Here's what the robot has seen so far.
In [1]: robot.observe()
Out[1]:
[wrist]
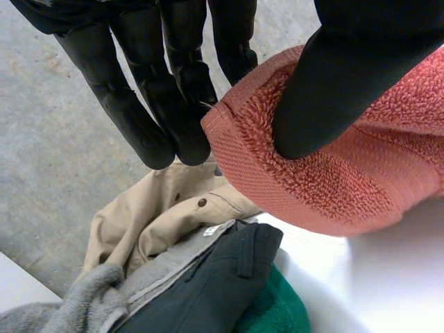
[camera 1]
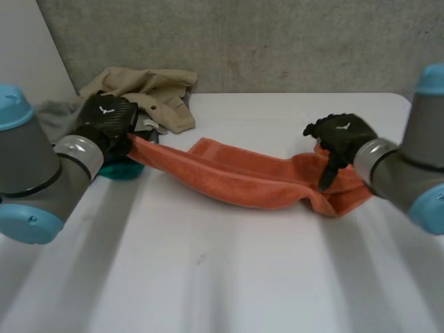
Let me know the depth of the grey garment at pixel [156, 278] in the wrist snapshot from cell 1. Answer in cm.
30.3
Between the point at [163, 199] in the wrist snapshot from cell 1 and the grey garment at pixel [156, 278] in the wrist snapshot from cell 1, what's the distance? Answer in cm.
23.5
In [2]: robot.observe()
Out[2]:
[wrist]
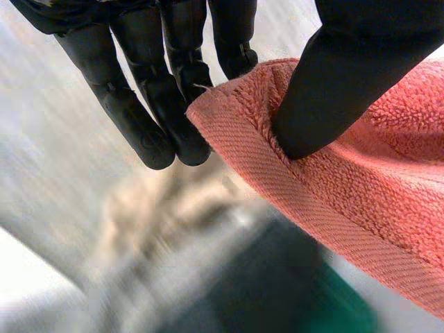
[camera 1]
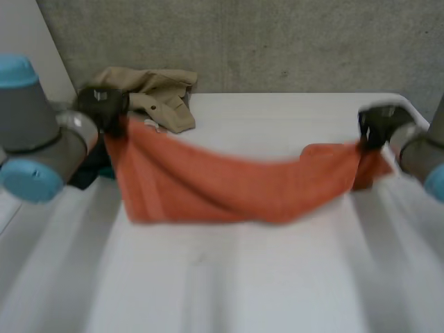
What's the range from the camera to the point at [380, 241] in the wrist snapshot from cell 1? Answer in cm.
25.3
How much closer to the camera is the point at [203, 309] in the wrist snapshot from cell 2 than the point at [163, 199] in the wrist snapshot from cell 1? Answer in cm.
32.4
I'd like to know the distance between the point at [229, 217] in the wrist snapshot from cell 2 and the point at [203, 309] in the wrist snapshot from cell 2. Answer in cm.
18.7
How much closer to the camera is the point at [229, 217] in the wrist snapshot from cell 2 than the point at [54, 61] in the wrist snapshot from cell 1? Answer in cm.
13.5
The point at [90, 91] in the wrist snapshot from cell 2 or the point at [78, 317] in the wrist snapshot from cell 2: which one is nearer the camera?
point at [78, 317] in the wrist snapshot from cell 2
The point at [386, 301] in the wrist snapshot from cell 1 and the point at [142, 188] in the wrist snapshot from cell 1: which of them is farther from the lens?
point at [142, 188] in the wrist snapshot from cell 1
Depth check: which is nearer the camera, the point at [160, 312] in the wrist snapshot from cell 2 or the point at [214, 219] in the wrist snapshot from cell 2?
point at [160, 312] in the wrist snapshot from cell 2
